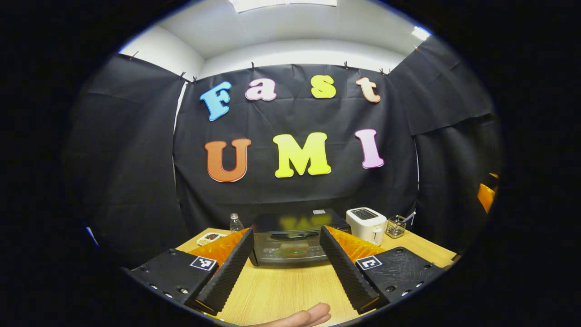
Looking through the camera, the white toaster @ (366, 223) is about 42.2cm away.
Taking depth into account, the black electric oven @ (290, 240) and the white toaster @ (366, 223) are 27.4cm apart.
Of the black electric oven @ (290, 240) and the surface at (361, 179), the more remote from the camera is the surface at (361, 179).
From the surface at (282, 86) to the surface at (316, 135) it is 49.2cm.
